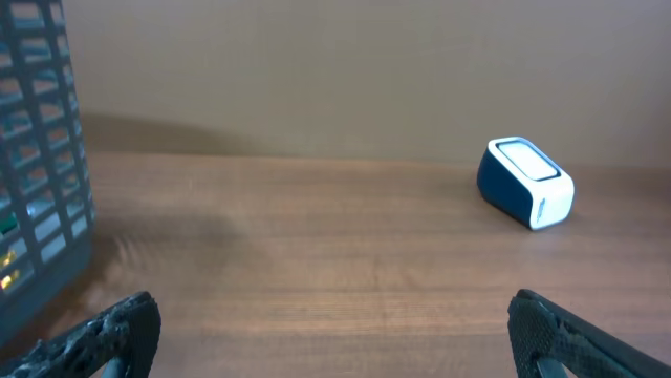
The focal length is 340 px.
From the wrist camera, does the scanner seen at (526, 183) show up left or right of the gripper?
right
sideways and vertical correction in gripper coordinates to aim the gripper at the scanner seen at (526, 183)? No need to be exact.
right by 25cm, down by 12cm
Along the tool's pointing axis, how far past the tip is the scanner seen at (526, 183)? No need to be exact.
34cm
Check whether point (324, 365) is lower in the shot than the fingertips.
yes
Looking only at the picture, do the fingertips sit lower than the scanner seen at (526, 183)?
yes
